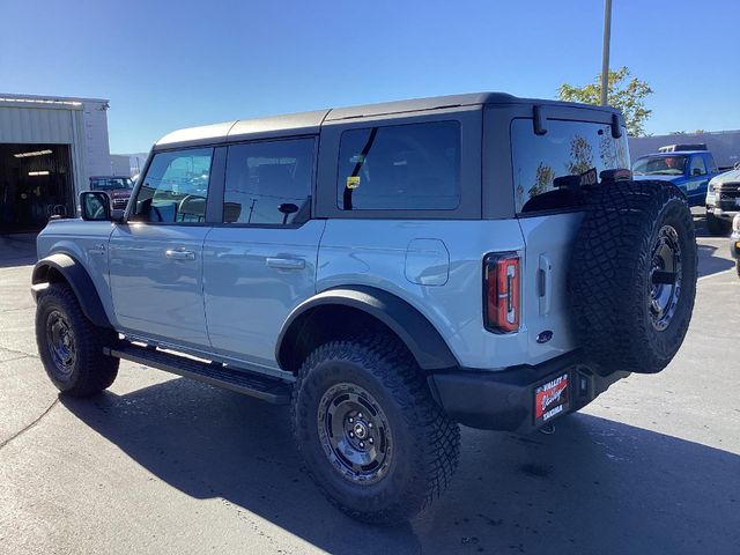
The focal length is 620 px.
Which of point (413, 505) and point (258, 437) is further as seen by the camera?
point (258, 437)

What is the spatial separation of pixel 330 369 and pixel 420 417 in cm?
54

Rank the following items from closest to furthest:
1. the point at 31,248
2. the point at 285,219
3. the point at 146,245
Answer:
the point at 285,219 → the point at 146,245 → the point at 31,248

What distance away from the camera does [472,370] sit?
2768mm

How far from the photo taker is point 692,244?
11.0ft

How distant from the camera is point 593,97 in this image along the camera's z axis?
34906mm

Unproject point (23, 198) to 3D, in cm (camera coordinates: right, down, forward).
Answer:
(-1492, -341, 2681)

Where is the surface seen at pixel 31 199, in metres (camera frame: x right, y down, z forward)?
(-14.39, -3.32, 26.47)

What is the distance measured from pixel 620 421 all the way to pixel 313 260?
2.57m

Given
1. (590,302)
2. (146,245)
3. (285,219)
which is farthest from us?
(146,245)

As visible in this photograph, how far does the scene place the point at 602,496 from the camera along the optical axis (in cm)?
334

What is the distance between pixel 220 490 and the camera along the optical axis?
11.6 ft

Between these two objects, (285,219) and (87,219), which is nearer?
(285,219)

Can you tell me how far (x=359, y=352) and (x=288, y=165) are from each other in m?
1.21

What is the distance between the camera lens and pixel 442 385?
2.78 meters

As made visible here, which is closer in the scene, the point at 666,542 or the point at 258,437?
the point at 666,542

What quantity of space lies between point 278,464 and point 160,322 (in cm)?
129

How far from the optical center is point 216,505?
3367 millimetres

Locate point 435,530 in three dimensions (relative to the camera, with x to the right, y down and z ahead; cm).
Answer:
(32, 125, 307)

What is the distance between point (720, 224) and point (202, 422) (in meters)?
13.5

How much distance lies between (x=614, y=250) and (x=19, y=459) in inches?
147

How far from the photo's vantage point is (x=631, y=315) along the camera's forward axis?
2.77 m

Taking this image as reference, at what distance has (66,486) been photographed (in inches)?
141
